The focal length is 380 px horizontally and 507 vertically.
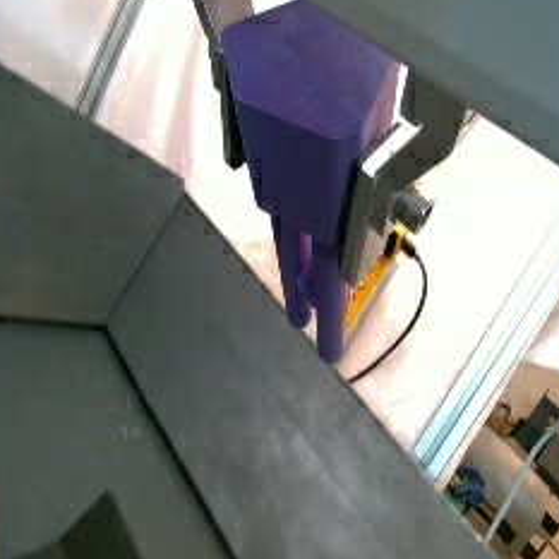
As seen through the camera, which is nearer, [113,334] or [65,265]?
[65,265]

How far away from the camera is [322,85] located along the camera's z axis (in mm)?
115

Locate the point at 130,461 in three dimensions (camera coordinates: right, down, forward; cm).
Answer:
(-15.1, 13.9, 37.7)

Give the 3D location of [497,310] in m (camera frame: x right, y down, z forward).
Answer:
(0.285, 0.030, 0.491)

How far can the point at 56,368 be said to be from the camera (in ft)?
1.304

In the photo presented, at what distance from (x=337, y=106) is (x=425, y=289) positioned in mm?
429

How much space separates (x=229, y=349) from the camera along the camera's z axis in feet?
1.605

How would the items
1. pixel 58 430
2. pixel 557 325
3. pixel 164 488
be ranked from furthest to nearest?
1. pixel 557 325
2. pixel 164 488
3. pixel 58 430

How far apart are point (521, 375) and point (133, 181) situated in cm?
467.4

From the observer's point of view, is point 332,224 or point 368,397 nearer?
point 332,224

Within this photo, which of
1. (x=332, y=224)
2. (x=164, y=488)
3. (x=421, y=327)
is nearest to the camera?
(x=332, y=224)

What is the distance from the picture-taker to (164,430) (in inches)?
16.89

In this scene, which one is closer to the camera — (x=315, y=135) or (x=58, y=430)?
(x=315, y=135)

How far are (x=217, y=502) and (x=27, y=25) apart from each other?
0.876 meters

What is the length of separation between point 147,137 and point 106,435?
578mm

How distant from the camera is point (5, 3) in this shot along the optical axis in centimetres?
77.2

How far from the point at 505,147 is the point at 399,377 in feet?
0.936

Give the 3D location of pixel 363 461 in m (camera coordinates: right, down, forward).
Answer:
(0.096, 0.156, 0.431)

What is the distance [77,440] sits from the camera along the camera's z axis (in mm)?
352

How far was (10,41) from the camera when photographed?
79.8 centimetres

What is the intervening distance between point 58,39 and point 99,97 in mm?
122

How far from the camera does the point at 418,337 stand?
0.536 meters

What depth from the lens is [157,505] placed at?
0.363 meters
